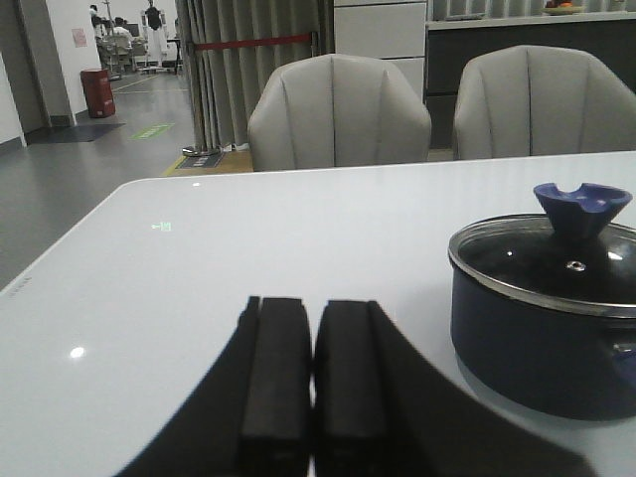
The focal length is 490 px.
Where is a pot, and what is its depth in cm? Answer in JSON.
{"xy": [544, 320], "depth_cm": 30.3}
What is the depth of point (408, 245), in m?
0.591
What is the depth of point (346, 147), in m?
1.357
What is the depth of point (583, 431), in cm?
32.3
